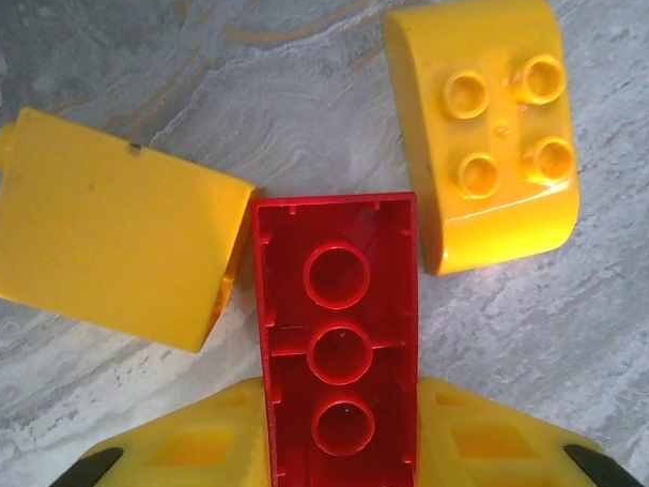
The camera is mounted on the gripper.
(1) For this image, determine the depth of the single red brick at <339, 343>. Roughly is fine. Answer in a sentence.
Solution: I'd say 88 millimetres.
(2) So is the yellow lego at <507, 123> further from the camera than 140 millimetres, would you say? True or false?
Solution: False
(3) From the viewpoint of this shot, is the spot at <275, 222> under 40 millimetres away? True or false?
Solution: False
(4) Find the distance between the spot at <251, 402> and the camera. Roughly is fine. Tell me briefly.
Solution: Maybe 78 millimetres.
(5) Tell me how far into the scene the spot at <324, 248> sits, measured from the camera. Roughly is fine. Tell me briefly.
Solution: Approximately 80 millimetres.
